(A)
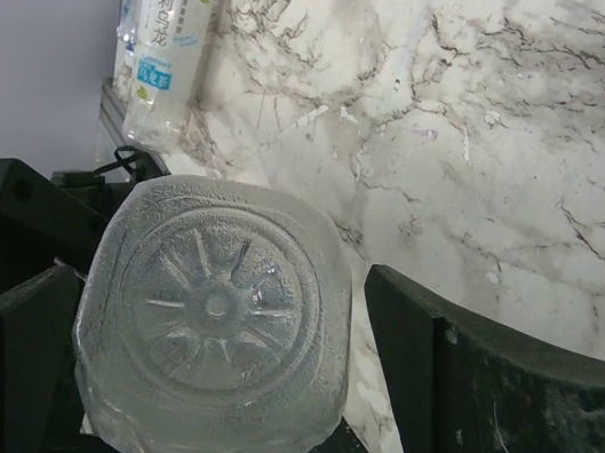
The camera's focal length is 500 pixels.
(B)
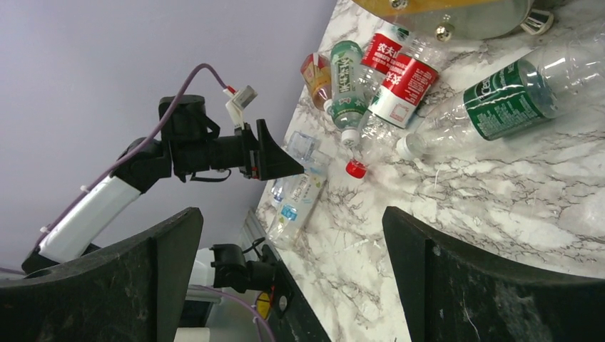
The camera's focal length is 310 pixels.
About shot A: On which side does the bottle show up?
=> left
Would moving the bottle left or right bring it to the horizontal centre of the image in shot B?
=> left
